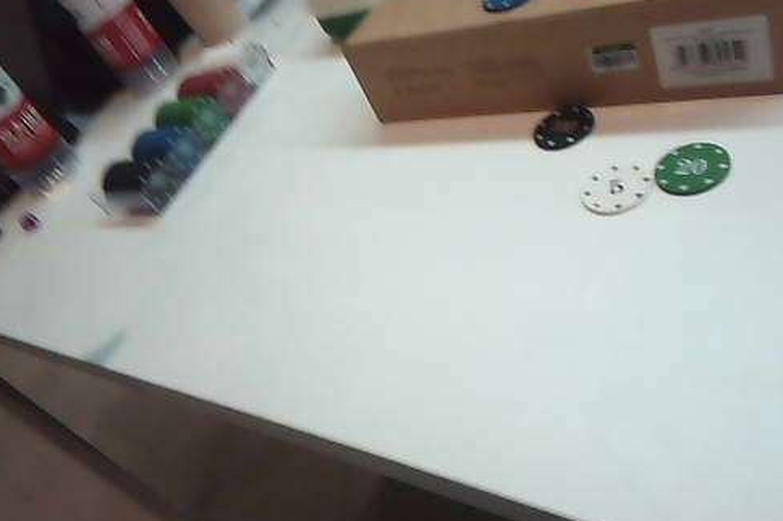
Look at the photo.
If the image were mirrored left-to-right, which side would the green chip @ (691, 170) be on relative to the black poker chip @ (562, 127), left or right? Left
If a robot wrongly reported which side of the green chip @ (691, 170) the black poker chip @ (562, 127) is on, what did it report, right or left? Right
